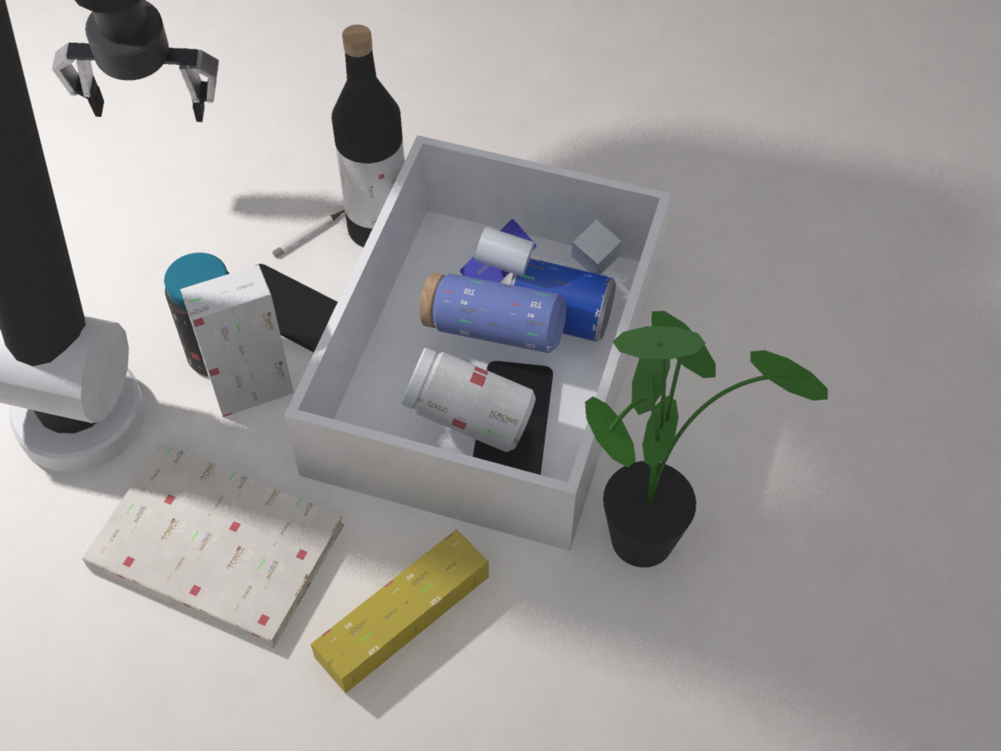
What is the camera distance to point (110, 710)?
1280mm

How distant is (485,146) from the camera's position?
1.693 metres

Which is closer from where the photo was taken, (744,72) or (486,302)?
(486,302)

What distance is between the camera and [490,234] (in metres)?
1.453

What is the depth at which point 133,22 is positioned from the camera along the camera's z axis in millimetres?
1315

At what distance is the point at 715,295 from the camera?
156.0cm

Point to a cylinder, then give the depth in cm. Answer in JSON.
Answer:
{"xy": [504, 251], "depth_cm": 144.8}

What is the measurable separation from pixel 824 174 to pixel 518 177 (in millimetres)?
408

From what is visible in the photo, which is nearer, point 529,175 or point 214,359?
point 214,359

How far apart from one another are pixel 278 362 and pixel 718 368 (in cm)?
48.9

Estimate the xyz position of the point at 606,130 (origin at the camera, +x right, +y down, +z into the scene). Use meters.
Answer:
(0.135, -0.313, 1.709)

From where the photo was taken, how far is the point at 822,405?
147.5cm

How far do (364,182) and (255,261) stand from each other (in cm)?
18.3

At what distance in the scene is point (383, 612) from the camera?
129.8 centimetres

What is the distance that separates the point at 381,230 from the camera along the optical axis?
1.459m

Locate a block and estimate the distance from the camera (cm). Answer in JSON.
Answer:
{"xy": [596, 248], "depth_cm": 148.7}

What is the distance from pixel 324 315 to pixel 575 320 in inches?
11.51

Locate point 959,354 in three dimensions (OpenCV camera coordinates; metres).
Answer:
(0.520, -0.024, 1.513)

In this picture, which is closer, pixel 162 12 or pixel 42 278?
pixel 42 278
